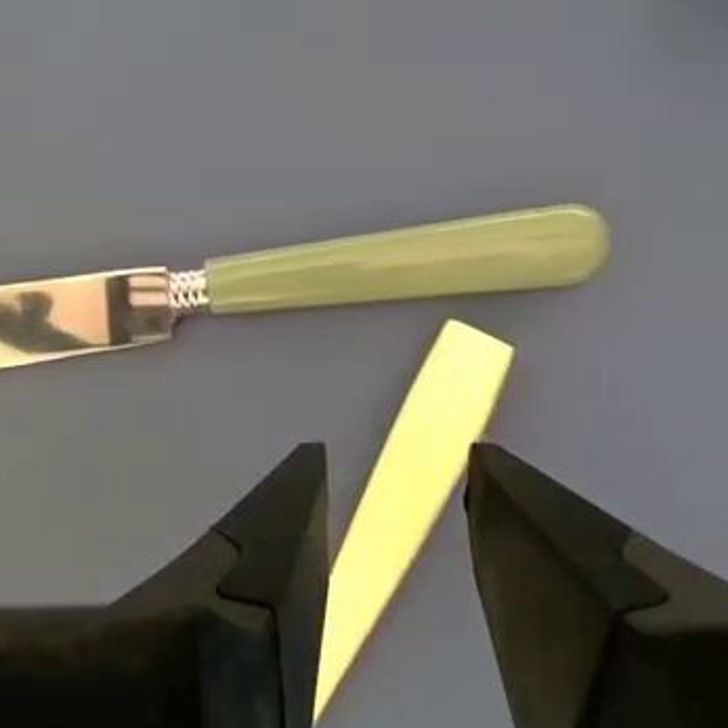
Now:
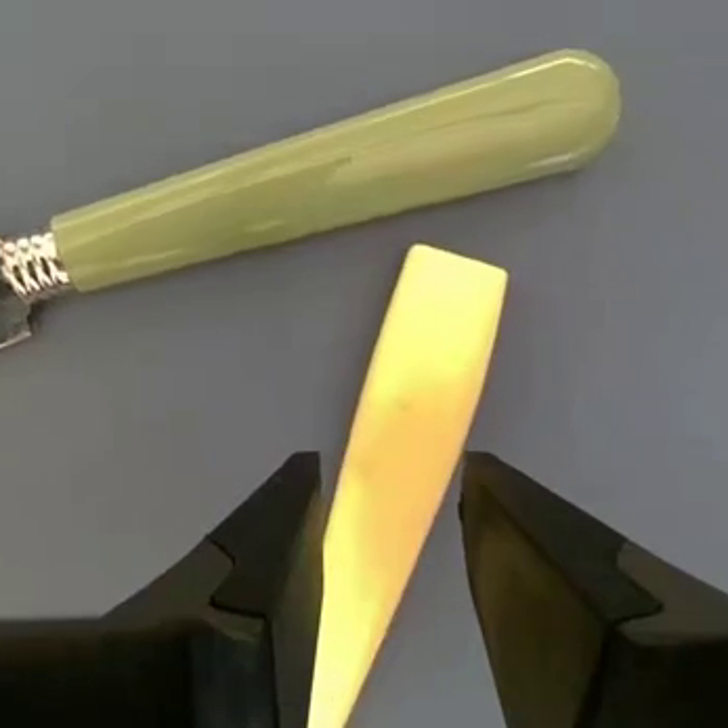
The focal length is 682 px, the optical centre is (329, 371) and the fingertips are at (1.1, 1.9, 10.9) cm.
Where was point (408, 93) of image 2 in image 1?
[458, 216]
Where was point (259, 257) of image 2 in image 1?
[339, 311]
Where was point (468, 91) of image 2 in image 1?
[497, 221]
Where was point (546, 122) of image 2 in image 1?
[553, 250]
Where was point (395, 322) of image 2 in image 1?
[428, 372]
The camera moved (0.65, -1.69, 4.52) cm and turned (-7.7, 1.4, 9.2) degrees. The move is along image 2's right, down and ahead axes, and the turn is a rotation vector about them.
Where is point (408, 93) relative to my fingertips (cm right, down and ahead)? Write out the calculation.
In image 1: (458, 216)
Lens distortion: small
Corrected for the turn = (458, 216) rotated by (7.7, -1.4, -9.2) degrees = (411, 99)
Disparity in y = 99 - 93 = 6 px, too small to triangulate
Depth by eye ≈ 11.7 cm
Right of the camera = (x - centre x) · depth / focal length = (408 - 329) · 11.7 / 682 = 1.4 cm
Down from the camera = (y - centre y) · depth / focal length = (93 - 371) · 11.7 / 682 = -4.8 cm
From the fingertips = (right, down, depth) - fingertips = (1.4, -4.8, 11.7) - (1.1, 1.9, 10.9) = (0.3, -6.7, 0.8) cm
Between the fingers? no
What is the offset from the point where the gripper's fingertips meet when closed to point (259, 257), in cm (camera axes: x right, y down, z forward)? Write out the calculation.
In image 1: (339, 311)
Lens distortion: small
Corrected for the turn = (339, 311) rotated by (7.7, -1.4, -9.2) degrees = (305, 218)
Disparity in x = 305 - 259 = 46 px
Pixels from centre = 305 - 329 = -24 px
Depth = (focal length · move right - pixels from centre · move ahead) / disparity = (682 · 0.65 - (-24) · 4.52) / 46 = (443.3 - (-108.48)) / 46 = 551.78 / 46 = 12.0 cm
Right of the camera = (x - centre x) · depth / focal length = (259 - 329) · 12.0 / 682 = -1.2 cm
Down from the camera = (y - centre y) · depth / focal length = (257 - 371) · 12.0 / 682 = -2.0 cm
From the fingertips = (right, down, depth) - fingertips = (-1.2, -2.0, 12.0) - (1.1, 1.9, 10.9) = (-2.3, -3.9, 1.1) cm
Between the fingers? no
